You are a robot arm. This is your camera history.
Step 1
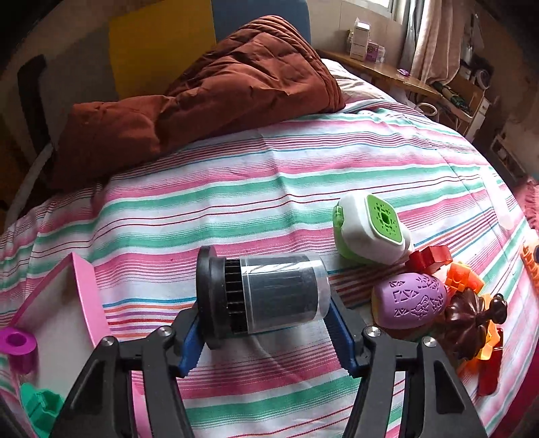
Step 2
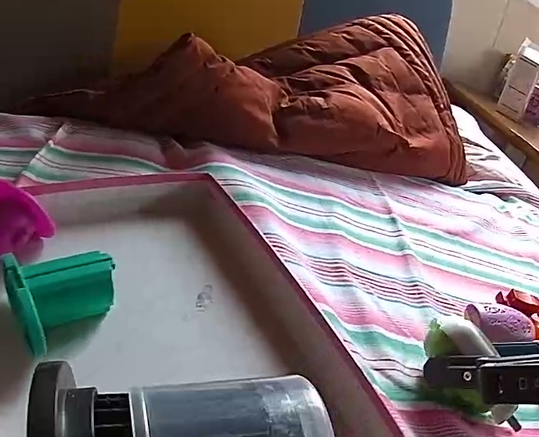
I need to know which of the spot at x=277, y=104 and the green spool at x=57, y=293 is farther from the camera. the spot at x=277, y=104
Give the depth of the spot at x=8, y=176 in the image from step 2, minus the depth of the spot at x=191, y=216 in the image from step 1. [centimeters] 20.1 centimetres
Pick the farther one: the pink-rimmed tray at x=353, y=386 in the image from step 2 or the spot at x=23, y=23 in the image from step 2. the spot at x=23, y=23 in the image from step 2
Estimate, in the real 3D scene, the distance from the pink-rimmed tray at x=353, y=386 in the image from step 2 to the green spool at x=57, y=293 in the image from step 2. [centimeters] around 16.6 centimetres
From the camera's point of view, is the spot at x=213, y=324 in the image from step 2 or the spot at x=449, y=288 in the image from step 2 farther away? the spot at x=449, y=288 in the image from step 2
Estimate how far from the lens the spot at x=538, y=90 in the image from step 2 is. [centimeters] around 130.8 centimetres
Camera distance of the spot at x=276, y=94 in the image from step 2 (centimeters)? around 54.5 centimetres
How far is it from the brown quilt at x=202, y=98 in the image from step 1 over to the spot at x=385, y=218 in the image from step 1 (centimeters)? around 23.0 centimetres
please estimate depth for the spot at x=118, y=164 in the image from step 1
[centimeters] around 19.4 centimetres
